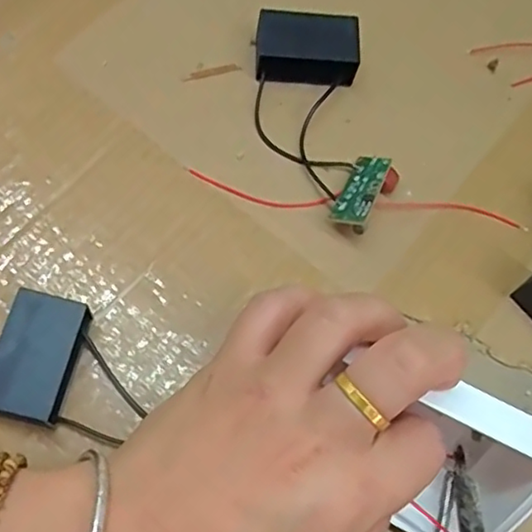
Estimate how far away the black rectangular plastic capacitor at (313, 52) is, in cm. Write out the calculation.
Opposite edges: (255, 47), (360, 47)
Physical size ≈ 5.0 cm
Size in the image = 360 − 255 = 105 px
Focal length ≈ 610 px
Depth = focal length × physical size ÷ size in the image = 610 × 5.0 ÷ 105 = 29.0 cm
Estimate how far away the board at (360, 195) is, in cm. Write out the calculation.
Opposite edges: (388, 158), (355, 232)
Physical size ≈ 3.6 cm
Size in the image = √((388 − 355)² + (232 − 158)²) = 81 px
Depth = focal length × physical size ÷ size in the image = 610 × 3.6 ÷ 81 = 27.1 cm
